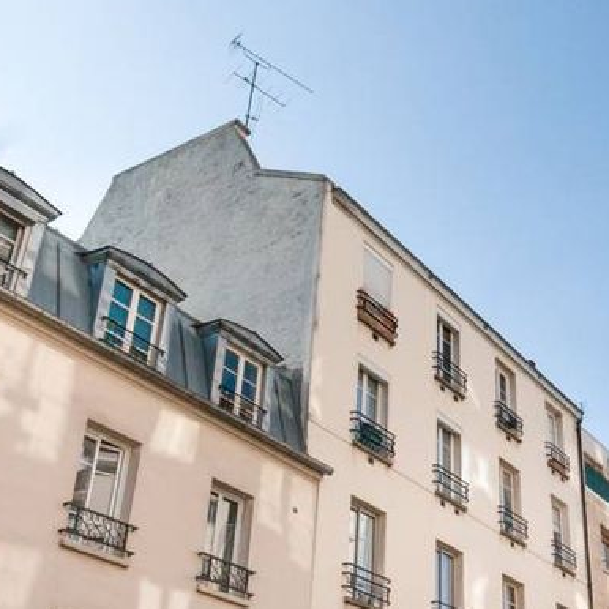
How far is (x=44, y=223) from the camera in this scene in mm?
14270

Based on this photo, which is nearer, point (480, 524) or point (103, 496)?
point (103, 496)

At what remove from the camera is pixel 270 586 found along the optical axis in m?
15.0

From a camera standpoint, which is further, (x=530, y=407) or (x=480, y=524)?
(x=530, y=407)

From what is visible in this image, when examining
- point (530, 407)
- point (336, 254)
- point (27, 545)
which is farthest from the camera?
point (530, 407)

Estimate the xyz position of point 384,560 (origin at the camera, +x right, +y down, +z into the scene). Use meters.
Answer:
(1.57, 5.04, 17.61)

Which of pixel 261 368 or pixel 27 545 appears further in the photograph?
pixel 261 368

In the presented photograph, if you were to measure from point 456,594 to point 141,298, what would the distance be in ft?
31.0

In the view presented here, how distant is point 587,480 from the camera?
1024 inches

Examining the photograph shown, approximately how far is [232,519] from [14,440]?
13.6 feet

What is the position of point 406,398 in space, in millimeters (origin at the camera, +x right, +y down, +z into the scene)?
(2268, 2090, 20022)

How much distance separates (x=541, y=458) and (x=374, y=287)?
7.64 metres

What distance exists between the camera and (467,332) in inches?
913

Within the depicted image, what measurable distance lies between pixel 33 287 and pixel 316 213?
7164 mm

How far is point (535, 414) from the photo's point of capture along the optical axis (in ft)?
81.6

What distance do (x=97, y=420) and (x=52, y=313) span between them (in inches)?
64.8

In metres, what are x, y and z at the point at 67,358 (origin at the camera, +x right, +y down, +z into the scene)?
(-3.31, 0.81, 13.60)

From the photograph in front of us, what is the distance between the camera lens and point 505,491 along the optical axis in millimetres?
22553

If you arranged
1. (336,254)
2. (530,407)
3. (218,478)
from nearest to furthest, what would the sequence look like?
(218,478) → (336,254) → (530,407)

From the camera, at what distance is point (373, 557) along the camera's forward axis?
58.3 ft

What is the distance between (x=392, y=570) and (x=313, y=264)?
636 cm

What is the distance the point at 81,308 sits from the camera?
47.8ft

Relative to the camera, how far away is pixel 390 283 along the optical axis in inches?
830
